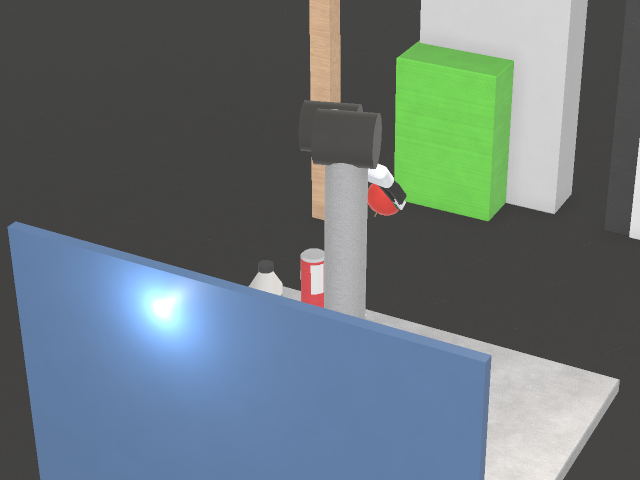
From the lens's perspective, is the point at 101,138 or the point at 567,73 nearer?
the point at 567,73

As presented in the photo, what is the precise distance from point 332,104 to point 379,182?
7.71 inches

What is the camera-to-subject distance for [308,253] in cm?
288.6

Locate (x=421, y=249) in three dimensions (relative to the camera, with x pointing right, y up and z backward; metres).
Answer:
(0.337, -0.032, -4.877)

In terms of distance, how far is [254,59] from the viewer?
632.3cm

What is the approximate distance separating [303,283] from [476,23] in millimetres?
2224

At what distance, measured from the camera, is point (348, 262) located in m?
2.291

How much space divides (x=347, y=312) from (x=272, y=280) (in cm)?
50.2

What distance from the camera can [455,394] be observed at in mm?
2005

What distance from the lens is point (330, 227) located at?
7.469 ft

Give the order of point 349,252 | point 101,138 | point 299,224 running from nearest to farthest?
point 349,252, point 299,224, point 101,138

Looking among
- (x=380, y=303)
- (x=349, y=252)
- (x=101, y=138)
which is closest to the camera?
(x=349, y=252)

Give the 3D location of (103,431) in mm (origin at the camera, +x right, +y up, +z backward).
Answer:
(-354, -313, -2401)

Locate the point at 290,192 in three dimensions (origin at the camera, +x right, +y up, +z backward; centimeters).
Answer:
(-10.5, 16.9, -524.2)

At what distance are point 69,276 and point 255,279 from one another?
23.79 inches

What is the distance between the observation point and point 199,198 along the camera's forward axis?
520.8cm

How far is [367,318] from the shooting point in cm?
290.6

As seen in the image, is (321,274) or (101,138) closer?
(321,274)

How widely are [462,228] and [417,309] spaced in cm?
54.7

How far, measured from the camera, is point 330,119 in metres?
2.207

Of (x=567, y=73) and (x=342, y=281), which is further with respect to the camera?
(x=567, y=73)

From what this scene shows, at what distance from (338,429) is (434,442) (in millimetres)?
156

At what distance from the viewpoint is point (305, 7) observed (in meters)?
6.870
